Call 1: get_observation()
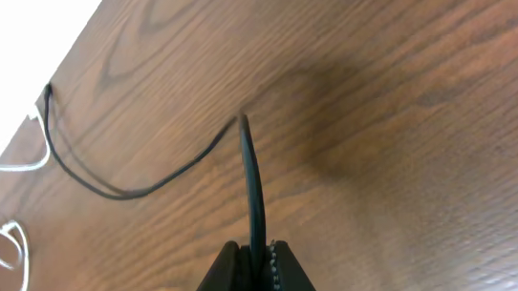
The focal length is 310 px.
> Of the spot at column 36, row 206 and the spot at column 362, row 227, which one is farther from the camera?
The spot at column 36, row 206 is deeper.
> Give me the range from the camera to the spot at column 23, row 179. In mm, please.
I'd say 450 mm.
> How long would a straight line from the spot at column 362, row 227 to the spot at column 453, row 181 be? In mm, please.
Best guess: 59 mm.
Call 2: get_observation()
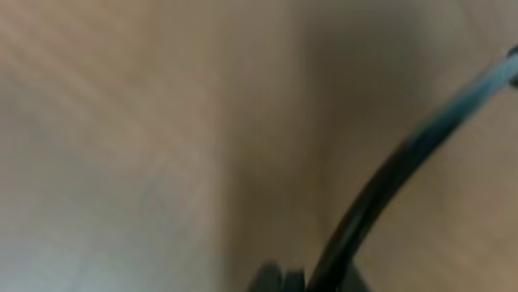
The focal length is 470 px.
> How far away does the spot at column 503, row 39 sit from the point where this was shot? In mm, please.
It's about 247 mm away.
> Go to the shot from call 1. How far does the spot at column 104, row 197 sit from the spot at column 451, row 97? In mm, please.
About 338 mm, straight-line.
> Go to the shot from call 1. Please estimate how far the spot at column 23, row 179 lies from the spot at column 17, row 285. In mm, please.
About 151 mm, straight-line.
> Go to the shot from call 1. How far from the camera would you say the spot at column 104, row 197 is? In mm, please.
Roughly 342 mm.
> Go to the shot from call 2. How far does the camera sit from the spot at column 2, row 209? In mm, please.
Somewhere near 196 mm.
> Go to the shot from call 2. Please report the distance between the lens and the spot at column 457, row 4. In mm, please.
247 mm or so.
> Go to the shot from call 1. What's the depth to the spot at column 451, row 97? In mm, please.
Its depth is about 178 mm.
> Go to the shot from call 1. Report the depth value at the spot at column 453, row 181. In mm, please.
I'd say 174 mm.
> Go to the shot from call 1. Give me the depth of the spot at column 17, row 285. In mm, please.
Approximately 431 mm.
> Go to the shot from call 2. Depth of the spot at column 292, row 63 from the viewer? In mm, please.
Maybe 226 mm.
